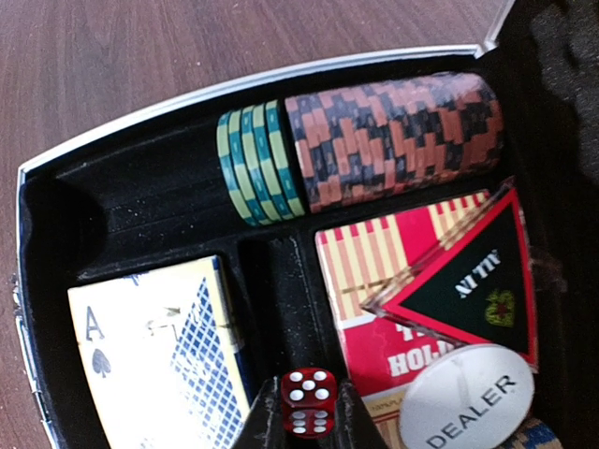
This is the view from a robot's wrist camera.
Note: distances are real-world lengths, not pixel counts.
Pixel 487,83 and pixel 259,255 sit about 10.5 centimetres from each other.
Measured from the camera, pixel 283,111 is 9.3 centimetres away.
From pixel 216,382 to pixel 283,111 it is 8.8 centimetres.
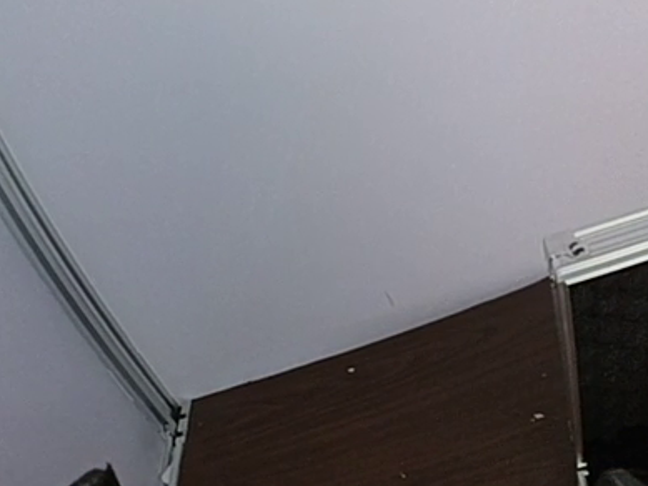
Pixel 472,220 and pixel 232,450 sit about 34.5 centimetres from each other.
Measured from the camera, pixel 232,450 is 55.3 centimetres away.
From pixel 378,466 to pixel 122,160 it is 37.1 centimetres.
